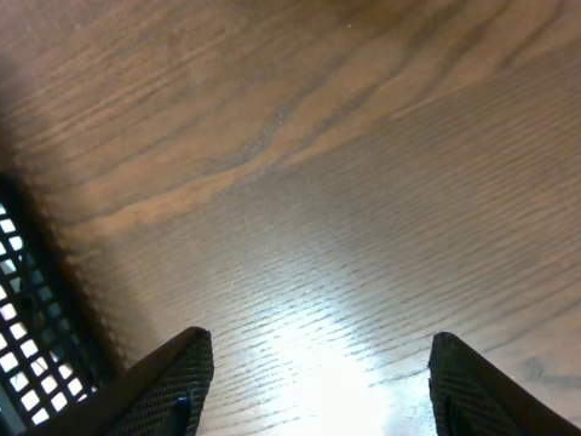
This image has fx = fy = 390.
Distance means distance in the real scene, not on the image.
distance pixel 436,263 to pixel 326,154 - 3.9 in
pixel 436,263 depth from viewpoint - 9.8 in
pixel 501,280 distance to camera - 9.6 in
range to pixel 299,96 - 9.5 in
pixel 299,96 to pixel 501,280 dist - 6.8 in
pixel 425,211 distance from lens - 9.6 in
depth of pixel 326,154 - 9.7 in
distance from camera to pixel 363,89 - 9.3 in
